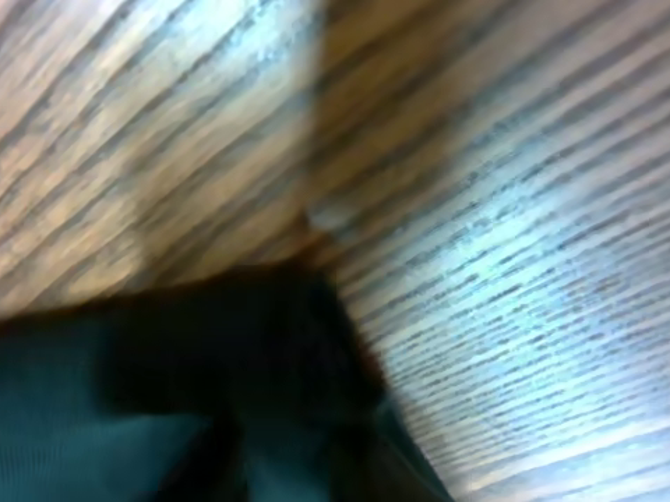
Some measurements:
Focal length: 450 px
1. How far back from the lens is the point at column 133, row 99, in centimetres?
roughly 6.3 cm
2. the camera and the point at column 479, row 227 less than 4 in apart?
yes
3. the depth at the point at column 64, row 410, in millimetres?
roughly 97 mm
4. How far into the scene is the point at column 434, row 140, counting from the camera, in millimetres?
roughly 67 mm
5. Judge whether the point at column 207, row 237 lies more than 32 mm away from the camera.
yes
